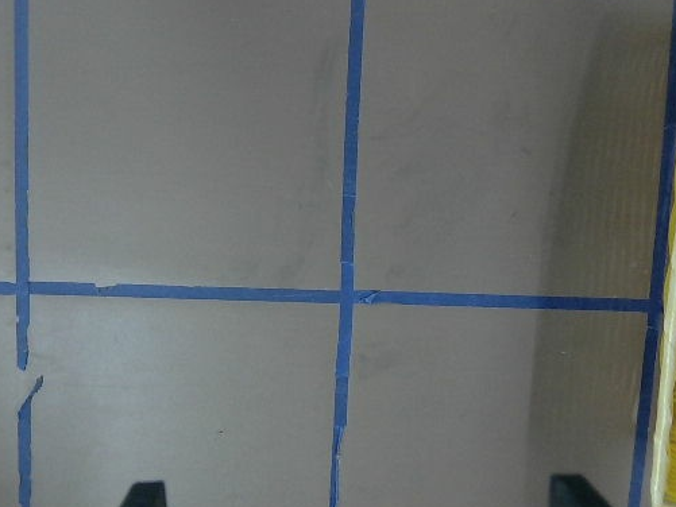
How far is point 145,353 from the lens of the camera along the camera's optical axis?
0.469 meters

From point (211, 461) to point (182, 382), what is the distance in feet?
0.220

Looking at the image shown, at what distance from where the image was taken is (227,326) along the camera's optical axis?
47.1cm

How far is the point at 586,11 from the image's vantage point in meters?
0.467

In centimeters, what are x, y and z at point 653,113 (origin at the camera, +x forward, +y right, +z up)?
(47.7, 23.3, 10.3)

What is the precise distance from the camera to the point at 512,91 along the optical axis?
18.46 inches

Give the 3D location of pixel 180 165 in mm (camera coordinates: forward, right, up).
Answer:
(458, -116, 65)

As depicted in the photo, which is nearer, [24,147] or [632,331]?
[24,147]

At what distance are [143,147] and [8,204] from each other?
0.358 feet

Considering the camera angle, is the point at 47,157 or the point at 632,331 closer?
the point at 47,157

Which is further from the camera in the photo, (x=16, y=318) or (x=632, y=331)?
(x=632, y=331)

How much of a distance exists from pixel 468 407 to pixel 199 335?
0.707 feet

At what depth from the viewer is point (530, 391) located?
0.490 meters

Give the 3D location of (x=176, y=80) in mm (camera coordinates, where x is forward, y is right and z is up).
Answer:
(453, -118, 126)

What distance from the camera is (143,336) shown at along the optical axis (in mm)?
468

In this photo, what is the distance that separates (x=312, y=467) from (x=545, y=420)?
7.30 inches

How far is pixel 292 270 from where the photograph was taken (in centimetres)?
47.0

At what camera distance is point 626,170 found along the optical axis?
480mm

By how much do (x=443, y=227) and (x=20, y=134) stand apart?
319mm

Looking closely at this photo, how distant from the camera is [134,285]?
464 mm

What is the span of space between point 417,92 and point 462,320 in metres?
0.174
